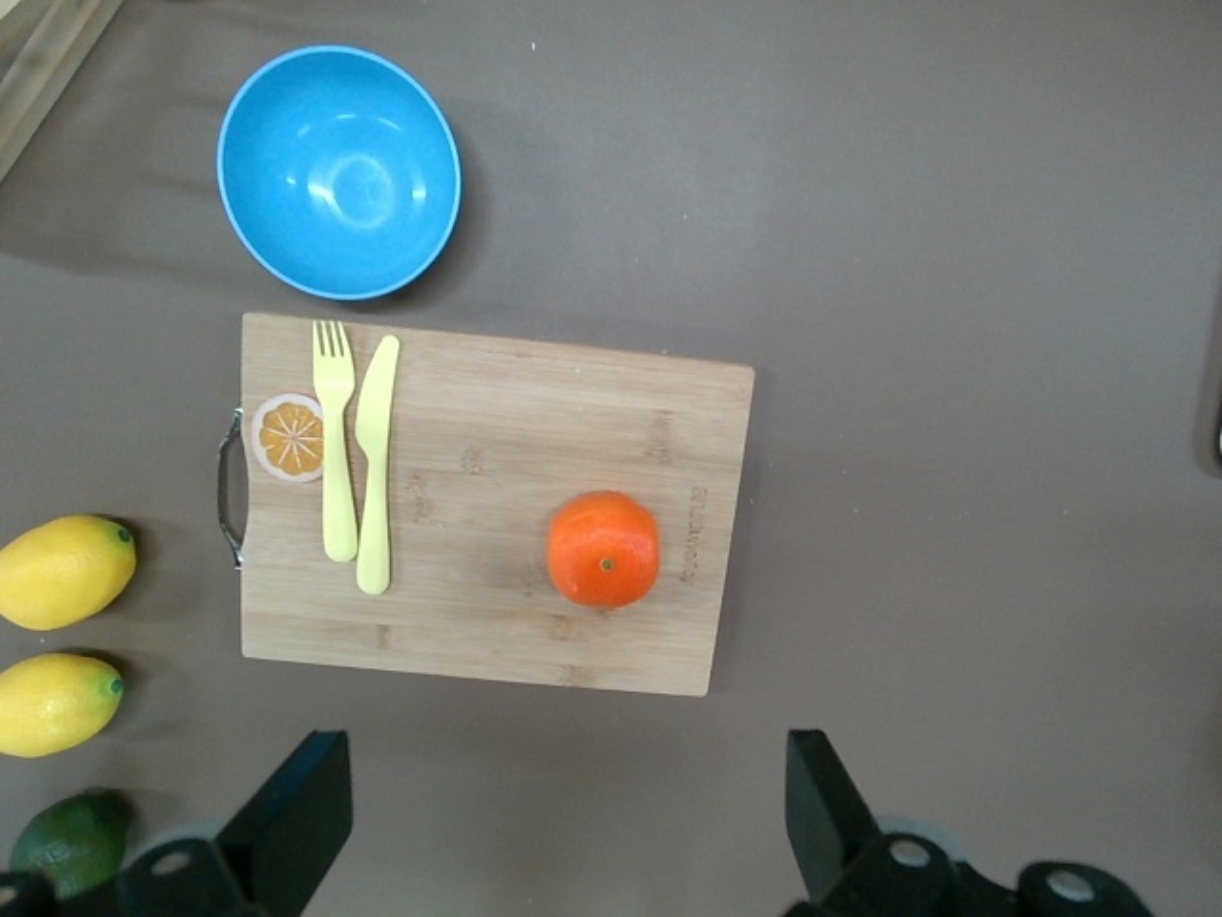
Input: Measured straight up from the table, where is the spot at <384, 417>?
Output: 1.6 centimeters
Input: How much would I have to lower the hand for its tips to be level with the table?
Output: 34.8 centimeters
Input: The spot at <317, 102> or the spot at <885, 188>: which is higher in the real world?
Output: The spot at <317, 102>
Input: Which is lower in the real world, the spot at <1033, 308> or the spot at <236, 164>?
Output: The spot at <1033, 308>
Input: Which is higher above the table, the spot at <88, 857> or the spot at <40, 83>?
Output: The spot at <88, 857>
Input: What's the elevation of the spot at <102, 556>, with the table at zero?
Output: 3.8 centimeters
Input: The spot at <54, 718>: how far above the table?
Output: 5.4 centimeters
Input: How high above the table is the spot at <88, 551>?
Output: 4.1 centimeters
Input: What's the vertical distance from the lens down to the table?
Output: 49.6 centimeters
